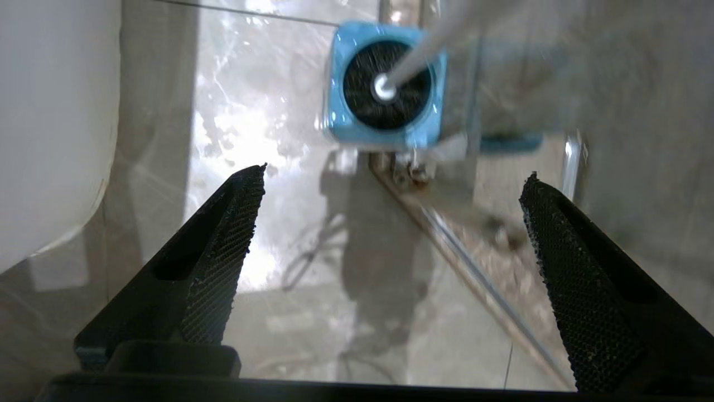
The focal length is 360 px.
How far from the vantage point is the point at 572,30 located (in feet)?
1.594

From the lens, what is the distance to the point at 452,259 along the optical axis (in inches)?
19.60

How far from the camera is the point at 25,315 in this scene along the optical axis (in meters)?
0.468

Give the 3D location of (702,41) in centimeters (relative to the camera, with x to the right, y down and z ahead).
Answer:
(51.3, -23.8, 52.4)

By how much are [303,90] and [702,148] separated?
62.0 cm

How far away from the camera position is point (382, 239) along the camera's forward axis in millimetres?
520

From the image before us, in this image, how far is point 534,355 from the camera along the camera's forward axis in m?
0.539

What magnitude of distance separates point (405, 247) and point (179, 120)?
34.8 cm

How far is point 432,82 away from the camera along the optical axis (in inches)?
12.38

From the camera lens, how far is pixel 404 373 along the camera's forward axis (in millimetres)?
560

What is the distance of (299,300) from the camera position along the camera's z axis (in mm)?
517

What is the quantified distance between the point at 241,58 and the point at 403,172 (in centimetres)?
24.8

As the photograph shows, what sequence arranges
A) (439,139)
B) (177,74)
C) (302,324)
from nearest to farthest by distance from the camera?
(439,139)
(177,74)
(302,324)

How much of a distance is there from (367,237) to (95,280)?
1.207 ft

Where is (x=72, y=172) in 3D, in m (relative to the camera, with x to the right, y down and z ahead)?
(-0.316, -0.032, 0.393)

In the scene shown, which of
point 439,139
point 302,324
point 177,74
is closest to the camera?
point 439,139

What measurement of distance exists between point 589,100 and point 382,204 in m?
0.336

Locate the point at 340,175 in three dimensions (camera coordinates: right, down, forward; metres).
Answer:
(-0.023, -0.037, 0.494)

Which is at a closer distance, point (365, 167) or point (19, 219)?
point (19, 219)

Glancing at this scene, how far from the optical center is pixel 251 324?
0.511 meters

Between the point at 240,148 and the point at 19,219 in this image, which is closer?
the point at 19,219

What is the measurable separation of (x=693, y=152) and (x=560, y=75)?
26.6 centimetres

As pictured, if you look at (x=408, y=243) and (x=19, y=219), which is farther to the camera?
(x=408, y=243)
